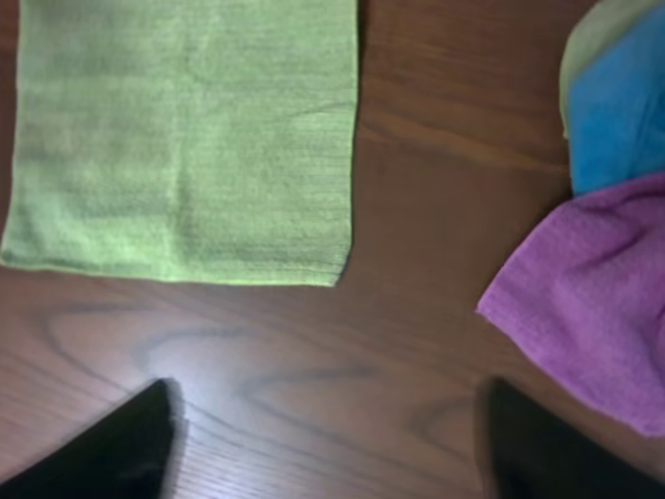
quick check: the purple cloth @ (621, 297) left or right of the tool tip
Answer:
It's right for the purple cloth @ (621, 297).
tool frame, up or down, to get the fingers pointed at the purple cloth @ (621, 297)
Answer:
It's down.
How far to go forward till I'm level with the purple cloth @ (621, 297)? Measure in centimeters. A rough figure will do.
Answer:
18 centimeters in the pointing direction.
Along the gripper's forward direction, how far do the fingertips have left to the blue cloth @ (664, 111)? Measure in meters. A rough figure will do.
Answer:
Looks like 0.24 meters.
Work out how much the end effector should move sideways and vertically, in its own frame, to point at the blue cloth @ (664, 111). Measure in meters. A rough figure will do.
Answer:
The gripper should go 0.23 meters to the right and 0.03 meters up.
